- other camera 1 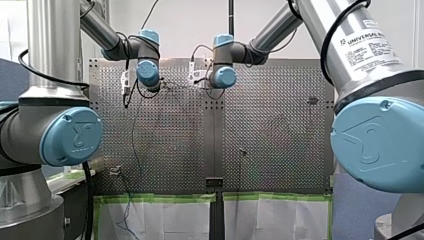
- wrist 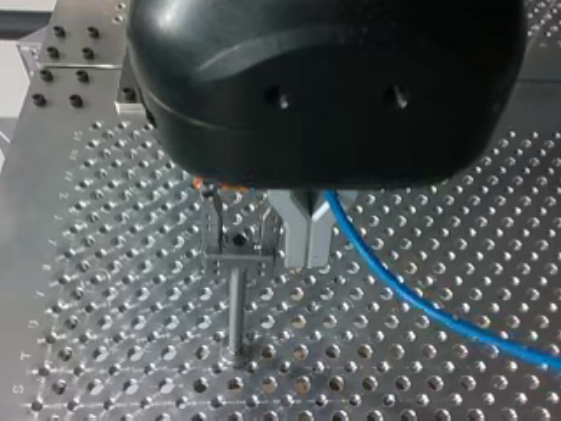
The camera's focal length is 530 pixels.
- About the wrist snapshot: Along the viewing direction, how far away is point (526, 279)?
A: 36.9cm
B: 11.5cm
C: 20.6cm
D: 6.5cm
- A: 36.9cm
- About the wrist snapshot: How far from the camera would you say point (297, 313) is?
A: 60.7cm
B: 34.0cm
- B: 34.0cm
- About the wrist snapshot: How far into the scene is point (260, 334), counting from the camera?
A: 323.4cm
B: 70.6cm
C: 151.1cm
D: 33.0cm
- D: 33.0cm
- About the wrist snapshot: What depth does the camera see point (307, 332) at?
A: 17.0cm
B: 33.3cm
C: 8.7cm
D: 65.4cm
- B: 33.3cm
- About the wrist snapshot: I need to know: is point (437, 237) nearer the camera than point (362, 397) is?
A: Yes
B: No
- B: No
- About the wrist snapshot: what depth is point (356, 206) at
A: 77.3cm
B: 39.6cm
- B: 39.6cm
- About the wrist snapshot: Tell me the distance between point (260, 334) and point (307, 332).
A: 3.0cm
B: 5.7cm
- A: 3.0cm
